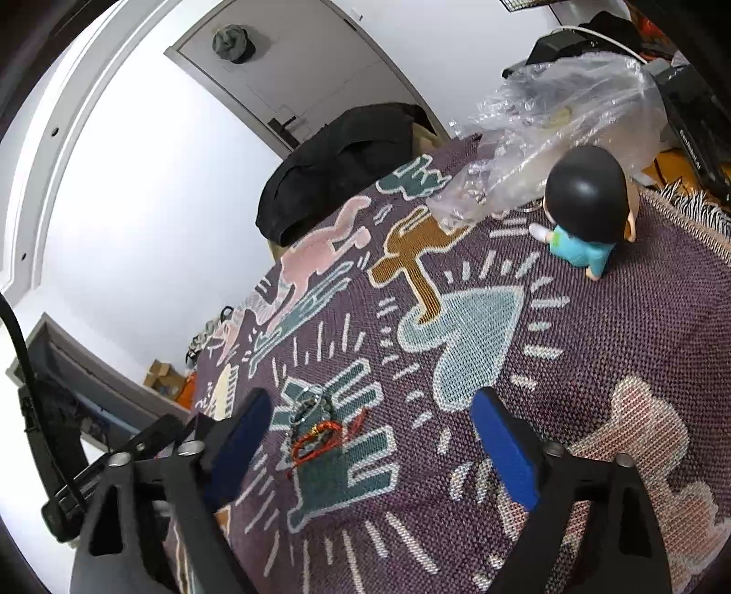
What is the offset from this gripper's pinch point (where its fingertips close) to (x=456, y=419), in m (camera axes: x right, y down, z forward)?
(0.056, 0.033, 0.042)

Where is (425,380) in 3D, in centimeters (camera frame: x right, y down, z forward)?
(4.2, 5.0, 20.7)

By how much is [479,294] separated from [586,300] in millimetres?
90

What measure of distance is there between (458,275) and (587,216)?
137 millimetres

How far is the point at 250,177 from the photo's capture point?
1437 mm

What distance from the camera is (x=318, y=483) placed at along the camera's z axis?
208 mm

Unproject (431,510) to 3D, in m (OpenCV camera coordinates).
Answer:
(0.038, 0.120, 0.140)

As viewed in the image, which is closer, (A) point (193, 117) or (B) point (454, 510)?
(B) point (454, 510)

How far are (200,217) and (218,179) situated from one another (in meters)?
0.278

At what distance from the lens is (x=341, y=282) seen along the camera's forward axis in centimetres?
37.9

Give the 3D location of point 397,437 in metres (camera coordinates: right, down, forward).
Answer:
(0.020, 0.090, 0.192)

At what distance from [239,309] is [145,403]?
2646mm

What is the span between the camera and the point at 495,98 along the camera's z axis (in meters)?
0.246

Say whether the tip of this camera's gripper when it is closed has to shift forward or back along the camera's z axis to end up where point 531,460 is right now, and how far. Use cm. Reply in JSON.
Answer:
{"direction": "back", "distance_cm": 6.6}

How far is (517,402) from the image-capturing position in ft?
0.493

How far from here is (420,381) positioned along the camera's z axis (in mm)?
210

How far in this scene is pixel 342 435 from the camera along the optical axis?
22.5cm

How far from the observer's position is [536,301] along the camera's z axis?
17.9cm

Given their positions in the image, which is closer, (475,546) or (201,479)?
(201,479)

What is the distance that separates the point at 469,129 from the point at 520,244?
0.170 metres

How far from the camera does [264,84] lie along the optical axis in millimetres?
1097

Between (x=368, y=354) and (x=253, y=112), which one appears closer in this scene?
(x=368, y=354)

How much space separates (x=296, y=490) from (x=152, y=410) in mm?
3006

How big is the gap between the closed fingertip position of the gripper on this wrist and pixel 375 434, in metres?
0.095

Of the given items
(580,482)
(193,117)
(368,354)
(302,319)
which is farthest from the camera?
(193,117)

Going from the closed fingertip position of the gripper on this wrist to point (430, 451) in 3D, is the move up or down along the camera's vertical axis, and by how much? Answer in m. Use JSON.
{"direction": "down", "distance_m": 0.055}

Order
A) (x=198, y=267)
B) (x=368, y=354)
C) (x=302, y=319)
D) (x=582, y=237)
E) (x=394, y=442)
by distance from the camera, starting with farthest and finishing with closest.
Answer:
(x=198, y=267), (x=302, y=319), (x=368, y=354), (x=394, y=442), (x=582, y=237)
